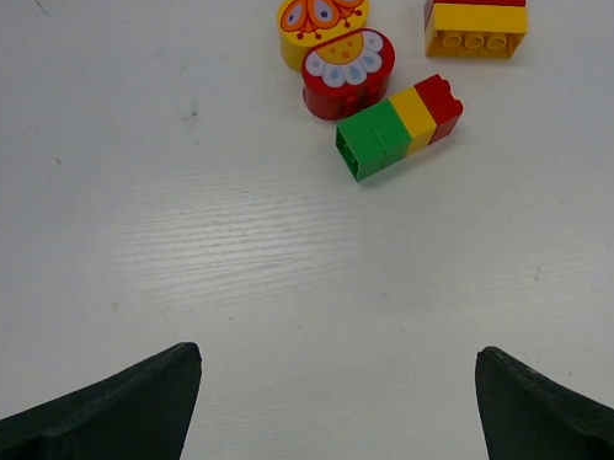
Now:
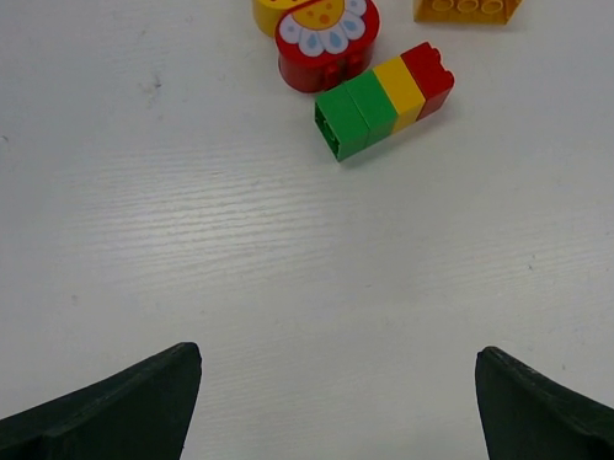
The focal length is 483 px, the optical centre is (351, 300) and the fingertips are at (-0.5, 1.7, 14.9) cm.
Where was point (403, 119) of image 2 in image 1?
[416, 142]
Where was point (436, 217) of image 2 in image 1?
[447, 232]
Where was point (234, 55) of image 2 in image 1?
[263, 88]
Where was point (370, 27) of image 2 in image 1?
[387, 62]
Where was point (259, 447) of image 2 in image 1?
[280, 445]
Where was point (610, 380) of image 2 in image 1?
out of view
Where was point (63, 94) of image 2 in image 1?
[109, 121]
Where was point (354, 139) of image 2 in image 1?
[372, 161]
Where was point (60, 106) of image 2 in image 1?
[106, 132]
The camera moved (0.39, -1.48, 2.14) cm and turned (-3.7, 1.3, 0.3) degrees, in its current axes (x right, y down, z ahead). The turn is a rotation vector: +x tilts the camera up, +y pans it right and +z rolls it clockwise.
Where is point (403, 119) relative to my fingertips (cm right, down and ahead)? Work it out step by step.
Match in image 1: (416, 142)
Lens distortion: small, but the shift is too small to rely on once the turn is undone
Depth by eye ≈ 28.8 cm
Right of the camera = (x − centre x) × depth ÷ focal length = (403 − 351) × 28.8 ÷ 483 = 3.1 cm
Down from the camera = (y − centre y) × depth ÷ focal length = (119 − 300) × 28.8 ÷ 483 = -10.8 cm
Offset = (right, down, depth) − fingertips = (3.1, -10.8, 28.8) − (-0.5, 1.7, 14.9) = (3.6, -12.5, 13.9) cm
Would closing now pinch that exact spot? no
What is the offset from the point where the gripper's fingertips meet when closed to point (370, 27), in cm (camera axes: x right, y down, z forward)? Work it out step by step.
Match in image 1: (387, 62)
Lens distortion: small
Corrected for the turn = (387, 62) rotated by (3.7, -1.3, -0.3) degrees = (376, 22)
Shift in x = 376 − 370 = 6 px, too small to triangulate
Depth by eye ≈ 27.9 cm
Right of the camera ≈ 1.2 cm
Down from the camera ≈ -16.0 cm
Offset = (right, down, depth) − fingertips = (1.2, -16.0, 27.9) − (-0.5, 1.7, 14.9) = (1.7, -17.7, 13.0) cm
Would closing now pinch that exact spot? no
